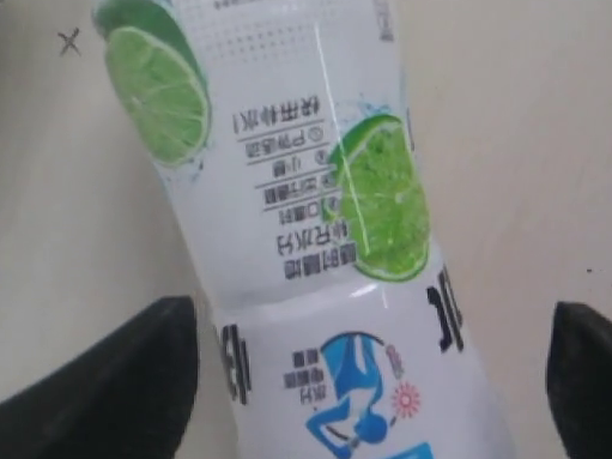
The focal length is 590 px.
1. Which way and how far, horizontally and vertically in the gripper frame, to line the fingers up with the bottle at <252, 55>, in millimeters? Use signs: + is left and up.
(26, 55)
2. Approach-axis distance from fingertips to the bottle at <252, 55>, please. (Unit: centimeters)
1.8
